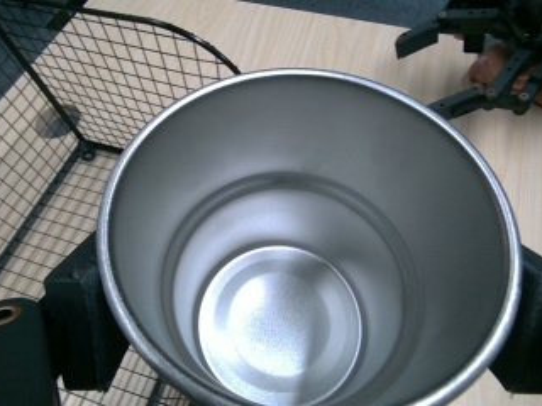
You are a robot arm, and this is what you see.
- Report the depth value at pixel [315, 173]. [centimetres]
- about 9.8 cm
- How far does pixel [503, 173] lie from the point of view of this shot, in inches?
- about 13.7 in
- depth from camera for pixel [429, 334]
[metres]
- about 0.077 m
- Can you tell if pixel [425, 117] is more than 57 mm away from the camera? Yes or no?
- yes
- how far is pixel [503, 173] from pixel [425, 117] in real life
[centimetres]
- about 33.0 cm
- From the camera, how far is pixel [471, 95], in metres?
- about 0.304 m
